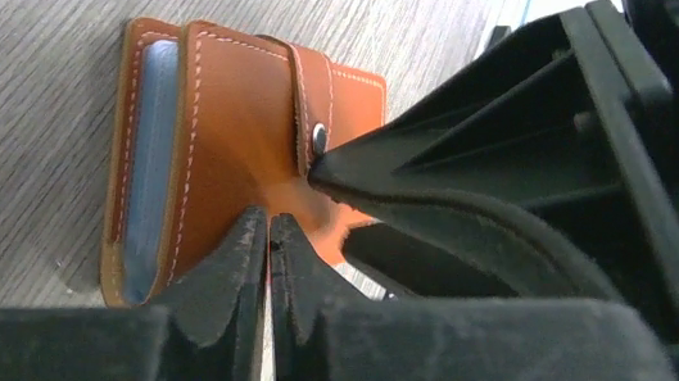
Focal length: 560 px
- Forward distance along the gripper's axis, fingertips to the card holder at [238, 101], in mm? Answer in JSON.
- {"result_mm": 11}
